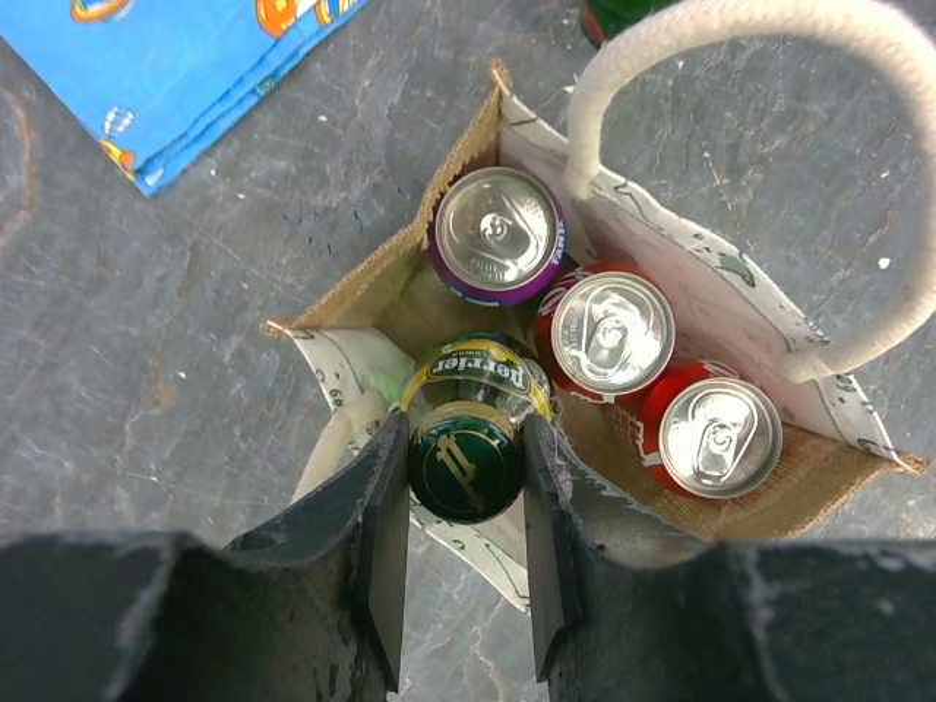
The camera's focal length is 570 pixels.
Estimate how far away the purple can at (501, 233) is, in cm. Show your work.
Real size ≈ 6.0 cm
Edge pixels: (448, 286), (546, 189)
Size in pixels = √((546 − 448)² + (286 − 189)²) = 138 px
Depth = focal length × real size / size in pixels = 570 × 6.0 / 138 = 24.8 cm
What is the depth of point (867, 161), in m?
0.352
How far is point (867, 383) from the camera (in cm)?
35.7
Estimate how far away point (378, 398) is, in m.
0.245
